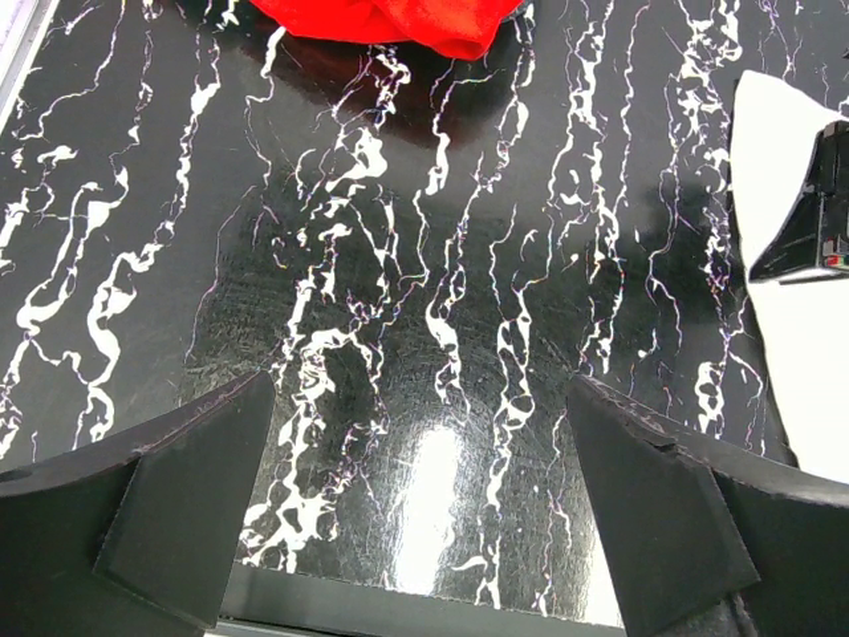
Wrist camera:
Determine the axial distance between the fingertips and the cloth seen at (458, 27).
Answer: The approach depth from the fingertips to the cloth seen at (458, 27) is about 0.275 metres.
What's the sideways correction so the jaws line up with the cloth seen at (458, 27)?
Answer: The lateral shift required before the jaws line up with the cloth seen at (458, 27) is 0.020 metres right.
